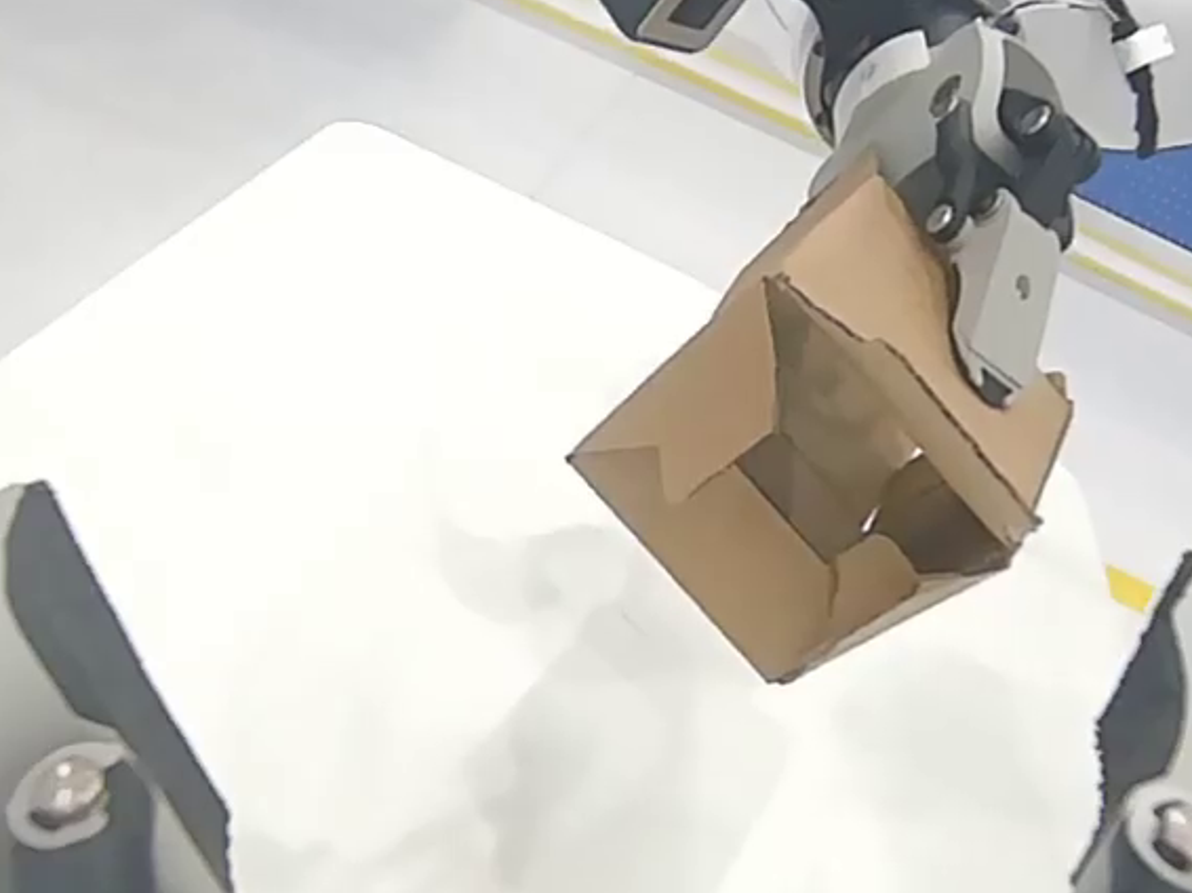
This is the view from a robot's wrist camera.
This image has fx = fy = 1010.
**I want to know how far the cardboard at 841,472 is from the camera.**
245 mm

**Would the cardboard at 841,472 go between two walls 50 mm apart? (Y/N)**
N

